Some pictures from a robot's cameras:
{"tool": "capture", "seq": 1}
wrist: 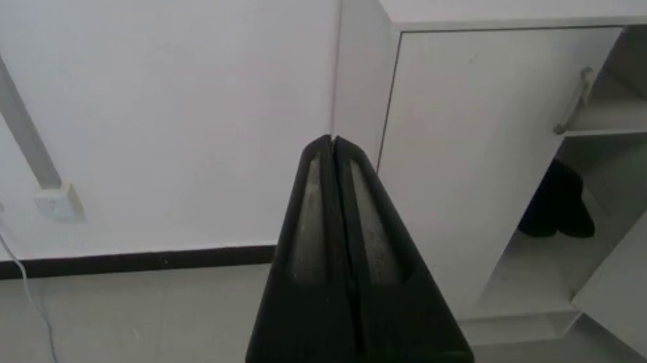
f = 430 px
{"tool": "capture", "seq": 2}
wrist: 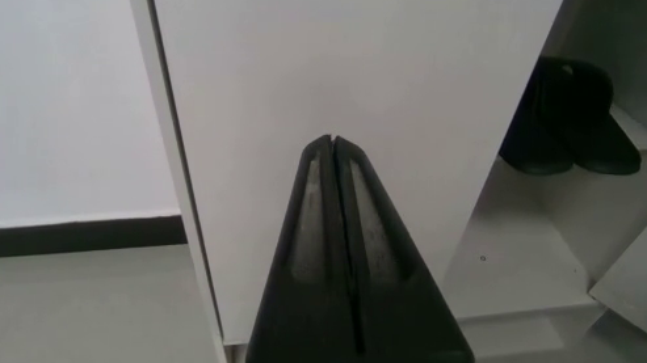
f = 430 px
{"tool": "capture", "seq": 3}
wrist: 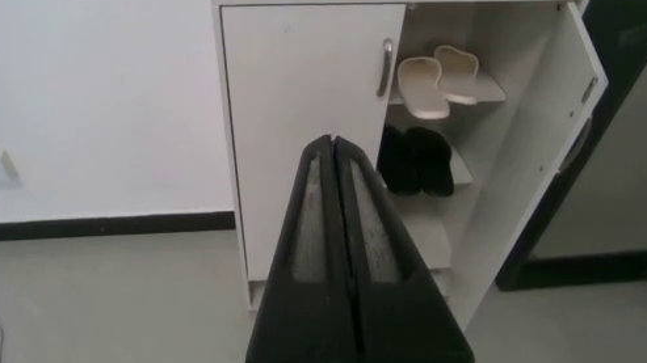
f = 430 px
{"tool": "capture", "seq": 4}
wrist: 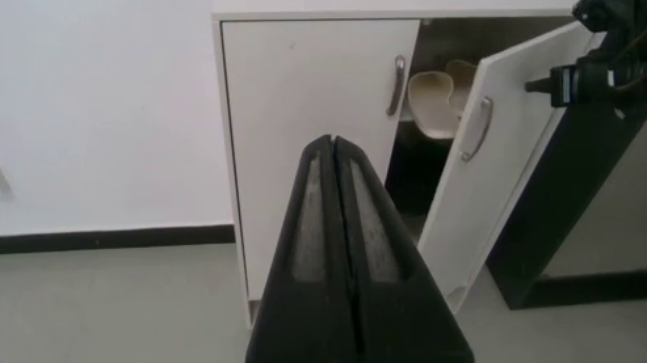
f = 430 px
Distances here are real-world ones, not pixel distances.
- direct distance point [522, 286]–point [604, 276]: 9.4 in
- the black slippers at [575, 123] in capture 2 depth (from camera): 17.4 in
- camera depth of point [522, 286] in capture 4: 39.8 in
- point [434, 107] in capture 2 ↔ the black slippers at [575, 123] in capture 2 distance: 9.6 in
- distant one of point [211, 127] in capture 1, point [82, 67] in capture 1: Point [211, 127] in capture 1
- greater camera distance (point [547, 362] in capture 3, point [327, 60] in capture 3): Point [547, 362] in capture 3
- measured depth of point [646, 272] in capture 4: 43.2 in
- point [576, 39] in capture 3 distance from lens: 23.4 in
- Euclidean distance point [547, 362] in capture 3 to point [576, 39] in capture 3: 30.0 in
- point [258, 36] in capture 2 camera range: 8.7 in
